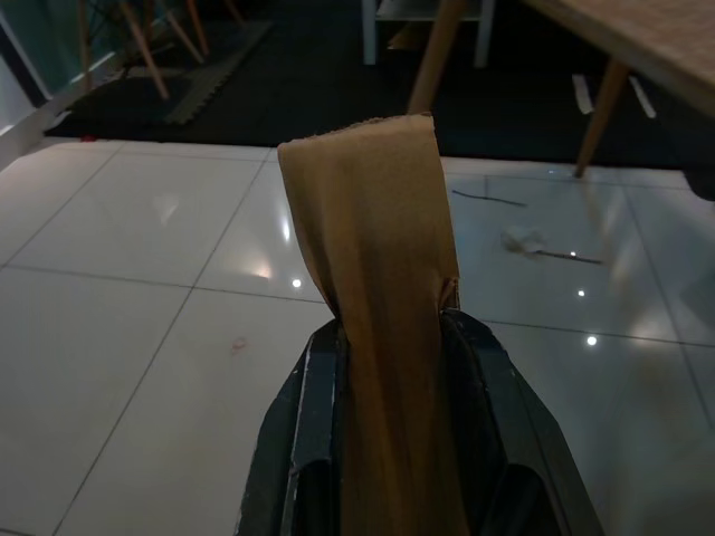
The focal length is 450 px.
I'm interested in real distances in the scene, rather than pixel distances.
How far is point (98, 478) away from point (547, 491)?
0.959 m

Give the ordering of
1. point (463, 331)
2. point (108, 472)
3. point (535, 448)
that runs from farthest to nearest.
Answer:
point (108, 472)
point (463, 331)
point (535, 448)

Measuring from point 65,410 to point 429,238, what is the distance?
1037 mm

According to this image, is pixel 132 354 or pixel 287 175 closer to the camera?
pixel 287 175

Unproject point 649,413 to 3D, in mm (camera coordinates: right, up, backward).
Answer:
(537, -280, -833)

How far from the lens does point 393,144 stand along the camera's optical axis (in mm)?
93

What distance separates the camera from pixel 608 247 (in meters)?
1.105

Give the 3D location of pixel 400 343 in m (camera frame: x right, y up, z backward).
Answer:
(0.009, -0.017, -0.095)

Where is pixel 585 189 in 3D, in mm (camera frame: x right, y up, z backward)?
(632, 202, -1258)

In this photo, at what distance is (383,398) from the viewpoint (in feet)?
0.307

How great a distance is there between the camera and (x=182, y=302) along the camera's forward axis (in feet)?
3.462

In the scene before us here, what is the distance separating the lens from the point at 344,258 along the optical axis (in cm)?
9.4

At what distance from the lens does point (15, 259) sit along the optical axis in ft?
3.904

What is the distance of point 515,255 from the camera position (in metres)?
1.099

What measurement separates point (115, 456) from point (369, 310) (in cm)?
92.7

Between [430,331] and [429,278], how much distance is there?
1.1cm

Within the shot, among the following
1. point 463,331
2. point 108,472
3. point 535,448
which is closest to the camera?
point 535,448

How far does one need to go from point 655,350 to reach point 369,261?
102.7 centimetres

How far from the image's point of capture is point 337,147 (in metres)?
0.092

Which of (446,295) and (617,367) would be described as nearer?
(446,295)

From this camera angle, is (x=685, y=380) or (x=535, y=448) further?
(x=685, y=380)

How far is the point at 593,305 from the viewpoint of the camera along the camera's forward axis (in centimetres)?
98.6

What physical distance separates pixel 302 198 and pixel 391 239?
21 millimetres
